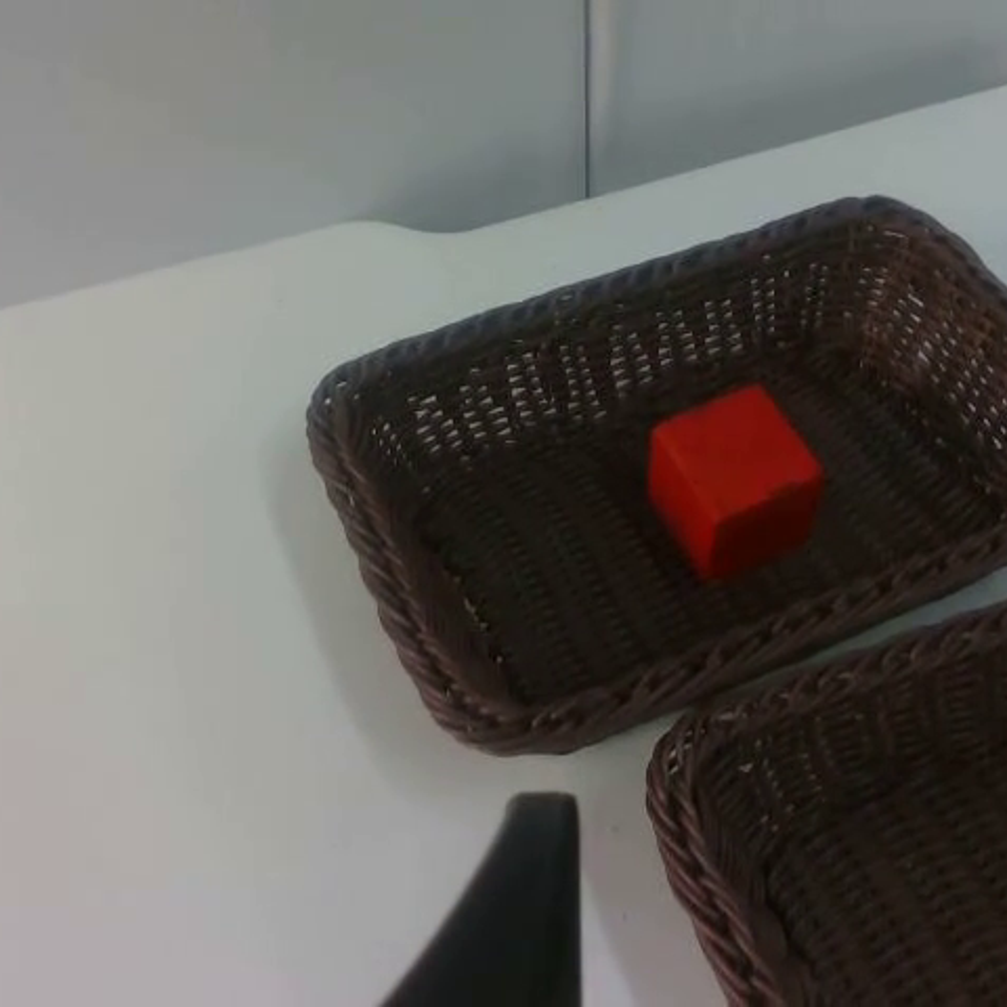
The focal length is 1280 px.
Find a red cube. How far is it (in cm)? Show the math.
Location: (733, 477)
Edge pixels: (697, 407), (773, 559)
Span in the image = √((773 - 697)² + (559 - 407)²) = 170 px
Real span ≈ 6.9 cm
Depth = focal length × real span / span in the image = 1280 × 6.9 / 170 = 52.0 cm
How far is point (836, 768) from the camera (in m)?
0.46
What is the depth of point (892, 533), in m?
0.54
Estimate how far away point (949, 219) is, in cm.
67.5
